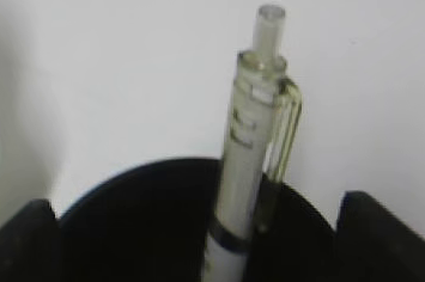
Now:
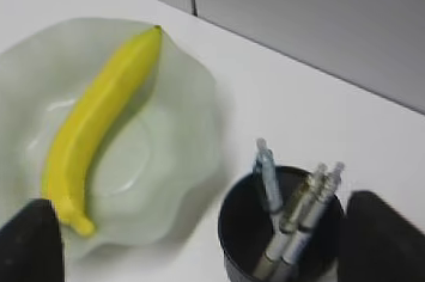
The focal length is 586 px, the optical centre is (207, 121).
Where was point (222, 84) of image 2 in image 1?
out of view
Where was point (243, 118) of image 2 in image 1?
[45, 43]
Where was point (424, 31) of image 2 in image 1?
out of view
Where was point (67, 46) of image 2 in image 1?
out of view
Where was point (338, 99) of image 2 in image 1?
out of view
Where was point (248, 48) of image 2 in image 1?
out of view
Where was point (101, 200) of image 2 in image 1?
out of view
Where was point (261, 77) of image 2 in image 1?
out of view
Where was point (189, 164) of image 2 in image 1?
out of view
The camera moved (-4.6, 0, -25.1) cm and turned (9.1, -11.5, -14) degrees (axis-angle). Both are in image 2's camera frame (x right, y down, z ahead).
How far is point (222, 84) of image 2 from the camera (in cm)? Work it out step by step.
Match in image 1: out of view, so can't triangulate
Depth by eye ≈ 54.8 cm
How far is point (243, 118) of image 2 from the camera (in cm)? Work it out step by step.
Match in image 1: (45, 43)
Lens distortion: small
Without the rotation = (45, 43) rotated by (-9.1, 11.5, 14) degrees = (178, 116)
Disparity in x = 178 − 243 = -65 px
Pixels from centre = 178 − 207 = -29 px
Depth = (focal length × move right − pixels from centre × move ahead) ÷ disparity = (586 × (-4.6) − (-29) × (-25.1)) ÷ (-65) = (-2695.6 − 727.9) ÷ (-65) = -3423.5 ÷ (-65) = 52.7 cm
